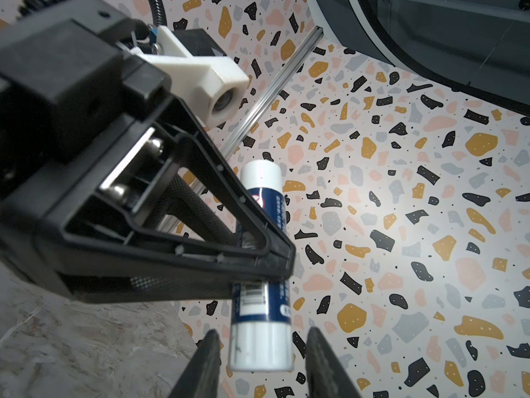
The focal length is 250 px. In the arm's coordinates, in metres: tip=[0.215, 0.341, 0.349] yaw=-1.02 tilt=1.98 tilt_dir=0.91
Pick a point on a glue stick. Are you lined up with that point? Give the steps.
Glue stick: at (260, 331)
Where the gripper would land, going straight down: (260, 341)
Error right in the picture ~ -0.002 m
Error up in the picture ~ -0.002 m
Picture right, in the arm's axes = (cos(yaw), sin(yaw)) = (cos(-1.02), sin(-1.02)) = (0.523, -0.852)
Picture up, in the arm's axes = (-sin(yaw), cos(yaw)) = (0.852, 0.523)
Move = error right * picture right + error up * picture up = -0.002 * (0.523, -0.852) + (-0.002) * (0.852, 0.523) = (-0.003, 0.001) m
New position = tip + move = (0.215, 0.341) + (-0.003, 0.001) = (0.212, 0.342) m
Length of the move = sqrt((-0.003)**2 + 0.001**2) = 0.003 m
Lined up (within 0.02 m)? 0.003 < 0.02, so yes
